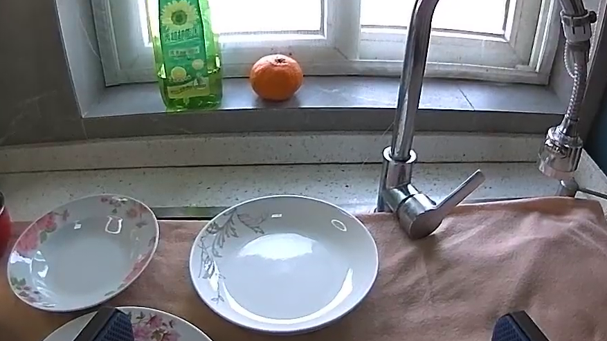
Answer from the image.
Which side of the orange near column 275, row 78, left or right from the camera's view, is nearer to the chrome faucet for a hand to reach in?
Right
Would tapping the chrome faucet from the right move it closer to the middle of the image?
Yes
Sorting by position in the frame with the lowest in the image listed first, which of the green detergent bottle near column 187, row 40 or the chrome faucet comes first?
The chrome faucet
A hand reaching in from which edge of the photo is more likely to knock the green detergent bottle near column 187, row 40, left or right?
Left
